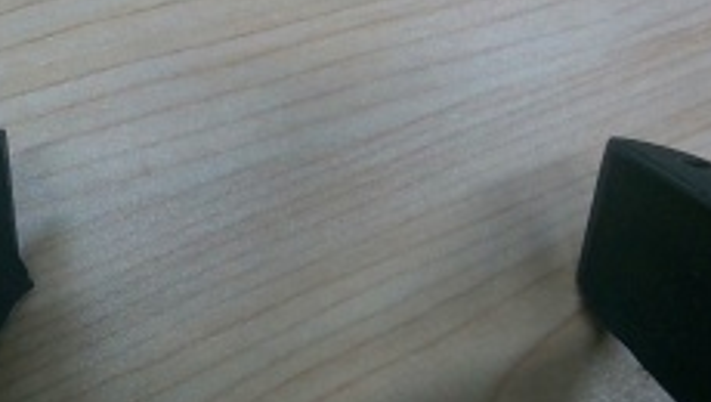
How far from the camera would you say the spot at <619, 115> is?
Approximately 12.2 cm.

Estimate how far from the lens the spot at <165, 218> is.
Roughly 10.2 cm.

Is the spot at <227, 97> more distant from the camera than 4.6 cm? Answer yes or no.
Yes.

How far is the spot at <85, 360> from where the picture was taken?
Maybe 9.3 cm.

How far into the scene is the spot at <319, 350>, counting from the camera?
9.9 cm from the camera.

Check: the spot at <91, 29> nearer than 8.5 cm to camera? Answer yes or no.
No.

